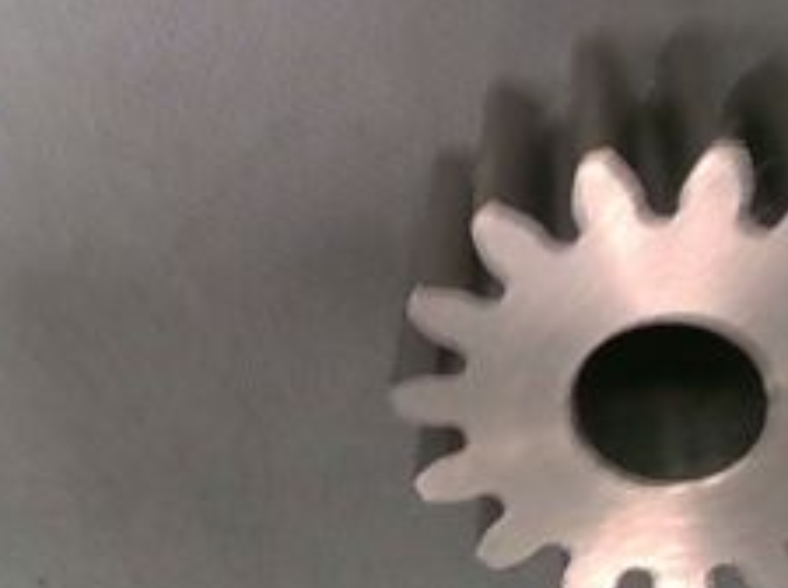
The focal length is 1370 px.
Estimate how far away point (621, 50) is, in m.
0.111
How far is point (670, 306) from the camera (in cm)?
9.4
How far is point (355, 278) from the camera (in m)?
0.122
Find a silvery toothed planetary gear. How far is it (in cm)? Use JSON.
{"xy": [562, 411], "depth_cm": 9.9}
